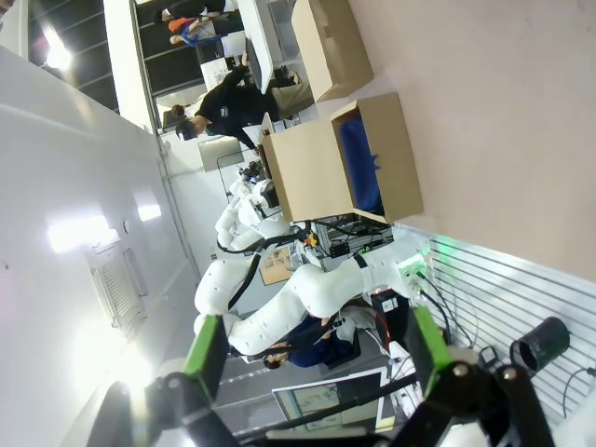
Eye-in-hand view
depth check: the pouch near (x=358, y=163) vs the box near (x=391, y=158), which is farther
The pouch, I'd say.
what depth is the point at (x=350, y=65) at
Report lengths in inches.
The depth is 24.9 inches.
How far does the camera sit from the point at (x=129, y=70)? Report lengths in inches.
Depth: 188.3 inches.
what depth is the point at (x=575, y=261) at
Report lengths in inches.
Looks like 11.5 inches.
